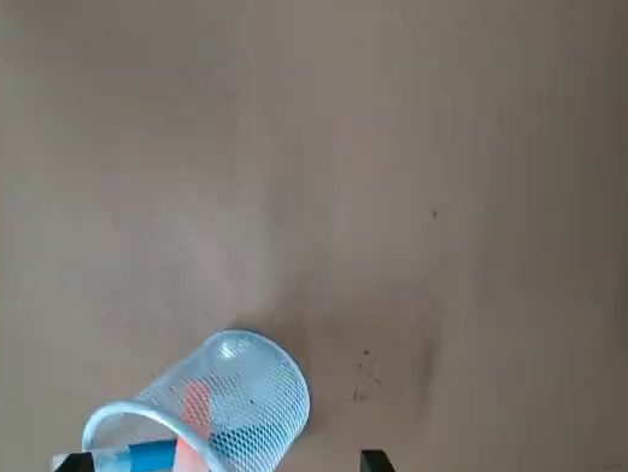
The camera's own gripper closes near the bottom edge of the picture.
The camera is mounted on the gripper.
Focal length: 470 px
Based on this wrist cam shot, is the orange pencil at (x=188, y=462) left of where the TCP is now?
Yep
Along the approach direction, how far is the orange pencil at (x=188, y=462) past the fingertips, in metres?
0.038 m along the approach axis.
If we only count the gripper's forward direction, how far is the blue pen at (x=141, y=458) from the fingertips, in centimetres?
The blue pen at (x=141, y=458): 7.3 cm.
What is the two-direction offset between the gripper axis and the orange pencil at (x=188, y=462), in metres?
Move 0.020 m to the left and 0.022 m down.
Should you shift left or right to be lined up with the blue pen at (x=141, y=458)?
From what I can see, left.
